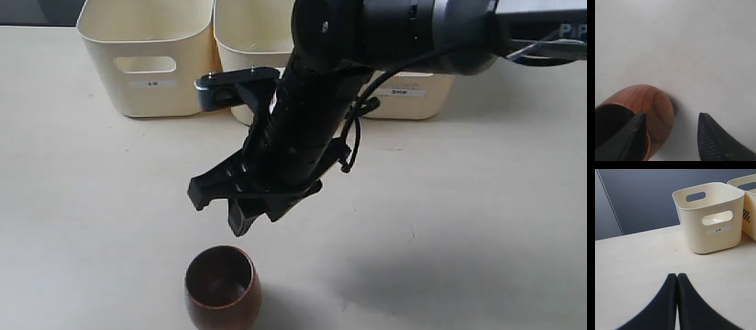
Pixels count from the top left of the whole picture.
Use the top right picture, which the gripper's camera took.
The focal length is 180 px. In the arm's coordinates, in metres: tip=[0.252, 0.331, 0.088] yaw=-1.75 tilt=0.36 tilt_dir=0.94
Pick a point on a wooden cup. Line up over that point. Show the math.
Wooden cup: at (650, 105)
Where the gripper would land: (697, 90)
Offset right in the picture ≈ -0.031 m
Offset up in the picture ≈ -0.002 m
Picture right, in the arm's axes = (cos(yaw), sin(yaw)) = (cos(-1.75), sin(-1.75)) = (-0.178, -0.984)
Picture up, in the arm's axes = (-sin(yaw), cos(yaw)) = (0.984, -0.178)
Move = offset right · picture right + offset up · picture up = -0.031 · (-0.178, -0.984) + (-0.002) · (0.984, -0.178) = (0.004, 0.031) m
Goal = tip + move = (0.252, 0.331) + (0.004, 0.031) = (0.256, 0.362) m
Length of the move = √(0.004² + 0.031²) = 0.031 m
Already lined up (within 0.02 m)? 0.031 ≥ 0.02, so no
